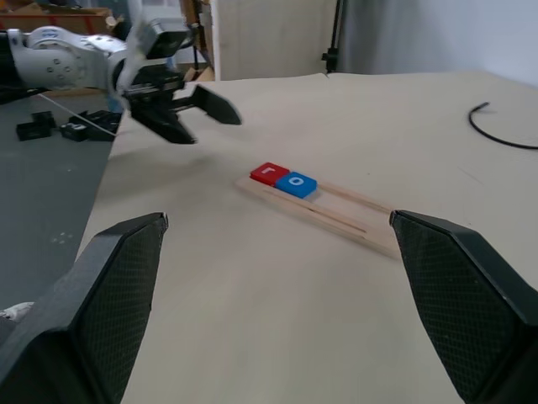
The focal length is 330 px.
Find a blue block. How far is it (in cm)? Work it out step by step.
Pixel: (294, 183)
Opposite edges: (281, 178), (314, 191)
Size in the image = sqrt((314 - 281)^2 + (191 - 178)^2) = 35 px
Physical size: about 3.7 cm
Depth = focal length * physical size / size in the image = 330 * 3.7 / 35 = 34.9 cm
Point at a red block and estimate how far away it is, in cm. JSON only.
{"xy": [267, 172], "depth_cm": 36.0}
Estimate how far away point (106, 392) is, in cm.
6.4
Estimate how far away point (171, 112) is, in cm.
35.6
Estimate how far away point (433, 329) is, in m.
0.080
